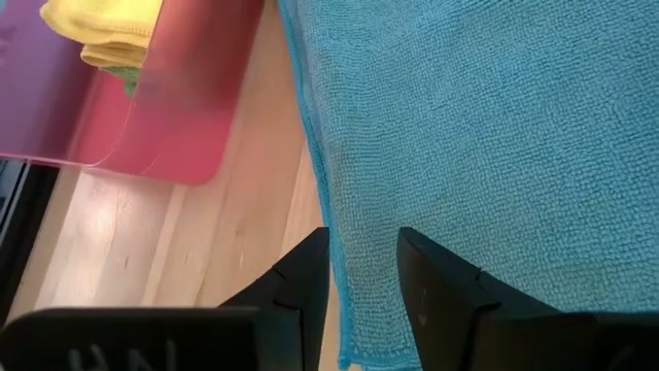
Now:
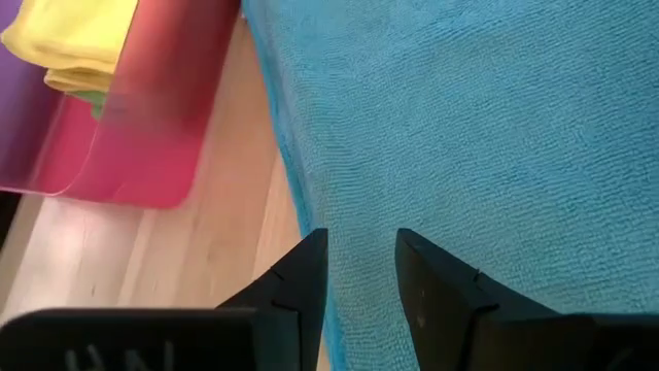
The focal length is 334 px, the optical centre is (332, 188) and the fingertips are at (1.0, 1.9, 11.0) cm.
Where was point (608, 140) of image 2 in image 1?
[644, 118]
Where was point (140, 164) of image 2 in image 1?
[173, 138]
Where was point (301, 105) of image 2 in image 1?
[323, 74]
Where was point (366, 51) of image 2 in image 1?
[392, 22]
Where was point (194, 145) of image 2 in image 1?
[224, 118]
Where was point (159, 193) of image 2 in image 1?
[189, 168]
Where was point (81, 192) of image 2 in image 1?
[116, 165]
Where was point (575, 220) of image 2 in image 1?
[598, 200]
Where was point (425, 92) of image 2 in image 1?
[451, 64]
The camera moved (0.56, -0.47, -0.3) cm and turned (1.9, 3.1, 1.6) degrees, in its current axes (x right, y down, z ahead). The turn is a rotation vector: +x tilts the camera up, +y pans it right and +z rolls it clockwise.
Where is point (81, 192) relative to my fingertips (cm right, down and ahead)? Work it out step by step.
Match in image 1: (116, 165)
Lens distortion: small
Corrected for the turn = (116, 165) rotated by (-1.9, -3.1, -1.6) degrees = (89, 182)
Parallax in y = 182 - 192 = -10 px
Pixels from centre = 182 - 188 = -6 px
Depth = (focal length × move down - pixels from centre × move ahead) / parallax = (334 × (-0.47) - (-6) × (-0.3)) / (-10) = (-156.98 - 1.8) / (-10) = -158.78 / (-10) = 15.9 cm
Right of the camera ≈ -12.1 cm
Down from the camera ≈ 0.2 cm
Offset = (right, down, depth) - fingertips = (-12.1, 0.2, 15.9) - (1.0, 1.9, 11.0) = (-13.1, -1.7, 4.9) cm
Between the fingers? no
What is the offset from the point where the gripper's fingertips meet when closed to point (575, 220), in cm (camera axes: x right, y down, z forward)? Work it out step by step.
Match in image 1: (598, 200)
Lens distortion: too large to triangulate
Estimated depth ≈ 12.8 cm
Right of the camera = (x - centre x) × depth / focal length = (575 - 332) × 12.8 / 334 = 9.3 cm
Down from the camera = (y - centre y) × depth / focal length = (220 - 188) × 12.8 / 334 = 1.2 cm
Offset = (right, down, depth) - fingertips = (9.3, 1.2, 12.8) - (1.0, 1.9, 11.0) = (8.3, -0.7, 1.8) cm
Between the fingers? no
